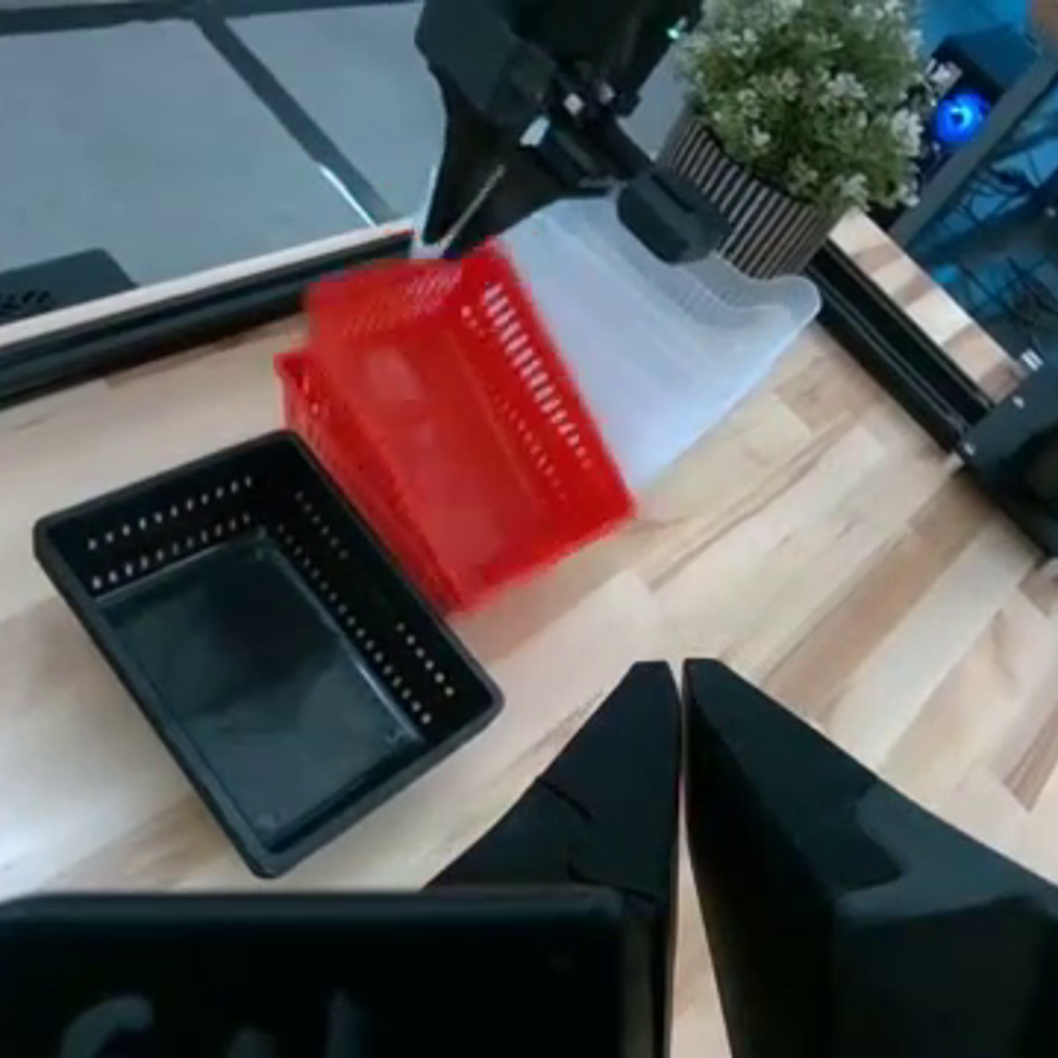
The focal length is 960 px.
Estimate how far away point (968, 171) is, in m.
2.49
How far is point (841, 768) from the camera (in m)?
0.08
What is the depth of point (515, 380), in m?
0.50
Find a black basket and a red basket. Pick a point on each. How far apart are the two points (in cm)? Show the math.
Black basket: at (307, 686), depth: about 42.0 cm
Red basket: at (433, 395), depth: about 50.4 cm
Gap in the image plane: about 14.7 cm
Depth gap = 50.4 - 42.0 = 8.4 cm
Total distance = sqrt(gap in the image plane^2 + depth gap^2) = sqrt(14.7^2 + 8.4^2) = 16.9 cm
